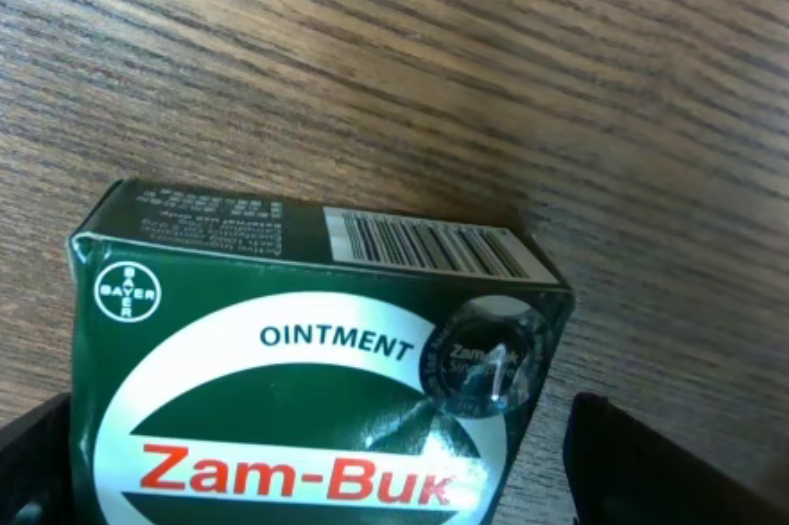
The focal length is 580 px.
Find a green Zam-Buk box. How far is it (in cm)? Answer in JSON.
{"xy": [314, 341], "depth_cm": 7.0}
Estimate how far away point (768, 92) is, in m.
0.091
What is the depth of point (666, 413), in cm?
11.2
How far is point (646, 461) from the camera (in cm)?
7.2
